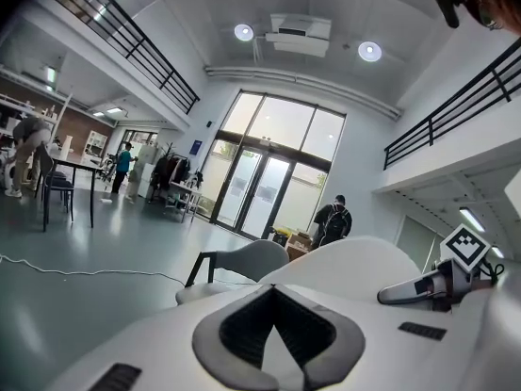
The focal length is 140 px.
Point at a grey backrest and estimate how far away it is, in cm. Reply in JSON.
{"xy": [259, 257], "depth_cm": 83.9}
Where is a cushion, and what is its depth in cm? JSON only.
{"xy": [199, 291], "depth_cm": 62.0}
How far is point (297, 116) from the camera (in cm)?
352.5
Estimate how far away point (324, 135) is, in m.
3.409
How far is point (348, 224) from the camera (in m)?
2.017
